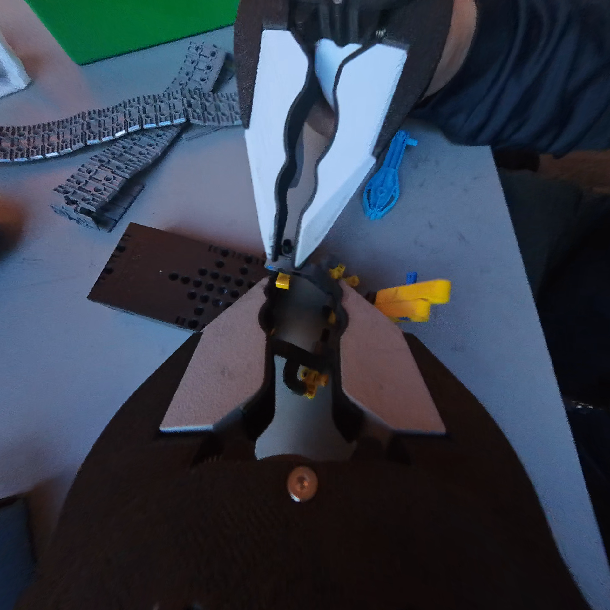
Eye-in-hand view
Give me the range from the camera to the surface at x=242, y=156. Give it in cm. 21.8
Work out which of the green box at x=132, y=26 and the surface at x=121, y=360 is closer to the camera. surface at x=121, y=360
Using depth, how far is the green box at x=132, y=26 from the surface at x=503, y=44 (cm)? 31.4
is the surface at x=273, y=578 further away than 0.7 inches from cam yes
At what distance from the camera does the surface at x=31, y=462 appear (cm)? 14.9
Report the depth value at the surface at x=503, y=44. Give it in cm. 16.8
